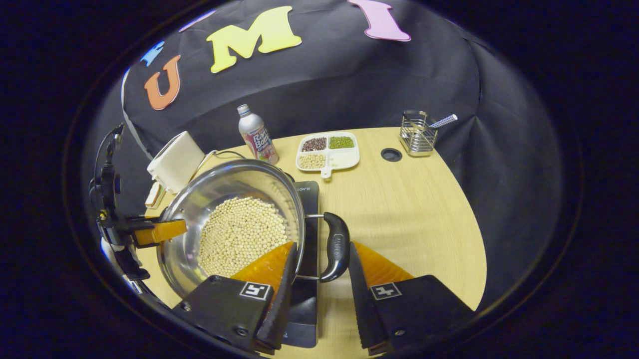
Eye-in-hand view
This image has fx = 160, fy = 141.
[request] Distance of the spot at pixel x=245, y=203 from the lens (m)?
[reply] 0.250 m.
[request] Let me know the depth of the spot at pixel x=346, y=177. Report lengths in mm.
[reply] 339 mm.
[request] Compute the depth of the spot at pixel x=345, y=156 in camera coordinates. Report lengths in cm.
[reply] 37.1 cm.
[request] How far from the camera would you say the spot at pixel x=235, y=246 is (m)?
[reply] 0.202 m.
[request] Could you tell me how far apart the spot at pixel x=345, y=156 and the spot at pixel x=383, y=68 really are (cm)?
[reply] 37.8 cm.
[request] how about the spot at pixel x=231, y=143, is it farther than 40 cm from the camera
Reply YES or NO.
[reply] YES.
